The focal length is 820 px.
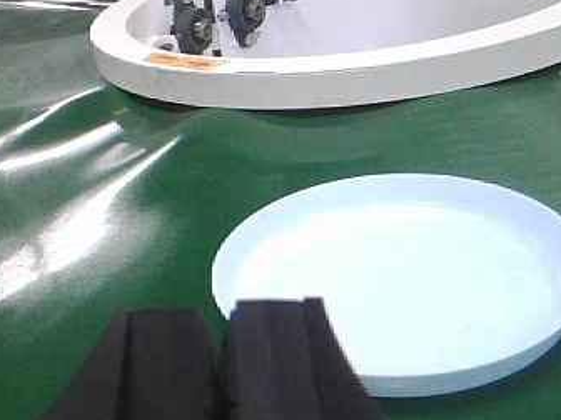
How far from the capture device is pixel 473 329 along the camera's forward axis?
1.293 feet

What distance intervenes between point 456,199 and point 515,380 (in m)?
0.141

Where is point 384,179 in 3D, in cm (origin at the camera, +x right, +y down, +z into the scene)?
(6.2, -1.9, 50.0)

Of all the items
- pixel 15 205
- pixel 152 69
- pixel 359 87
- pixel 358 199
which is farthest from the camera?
pixel 152 69

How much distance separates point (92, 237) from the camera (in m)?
0.521

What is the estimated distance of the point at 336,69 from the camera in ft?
2.104

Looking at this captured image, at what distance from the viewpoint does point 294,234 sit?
1.577 feet

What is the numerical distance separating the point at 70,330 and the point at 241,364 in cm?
35.1

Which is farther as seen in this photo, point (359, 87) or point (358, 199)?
point (359, 87)

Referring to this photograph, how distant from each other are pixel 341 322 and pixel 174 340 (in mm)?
306

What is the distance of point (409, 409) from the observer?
1.173 ft

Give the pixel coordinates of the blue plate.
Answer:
[403, 275]

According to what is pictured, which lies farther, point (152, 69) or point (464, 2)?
point (464, 2)

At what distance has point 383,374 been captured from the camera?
0.358 m

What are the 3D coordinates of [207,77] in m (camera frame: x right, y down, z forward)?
(-0.060, -0.110, 0.677)

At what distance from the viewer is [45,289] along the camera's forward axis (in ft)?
1.552

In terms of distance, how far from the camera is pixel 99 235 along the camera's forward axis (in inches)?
20.57

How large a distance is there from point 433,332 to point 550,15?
389 mm
